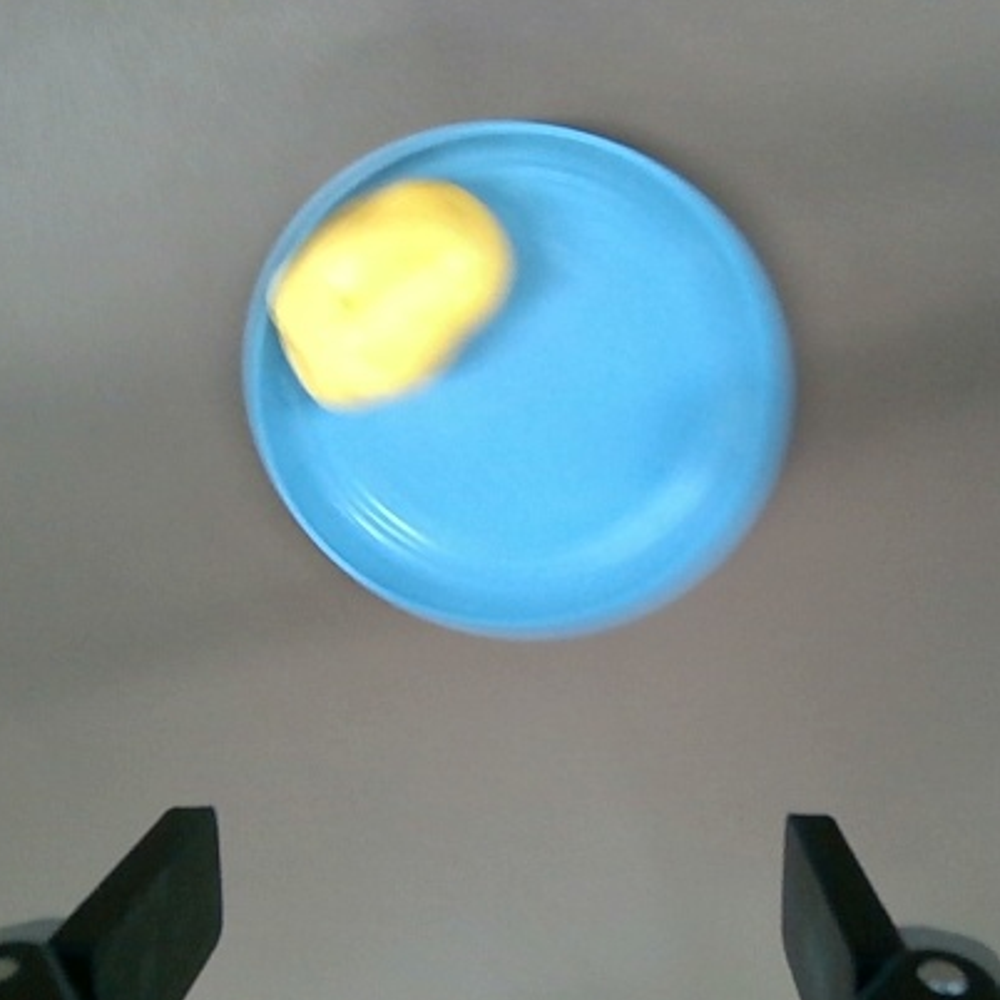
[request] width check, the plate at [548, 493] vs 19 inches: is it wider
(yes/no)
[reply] no
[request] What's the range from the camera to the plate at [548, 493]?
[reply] around 0.394 metres
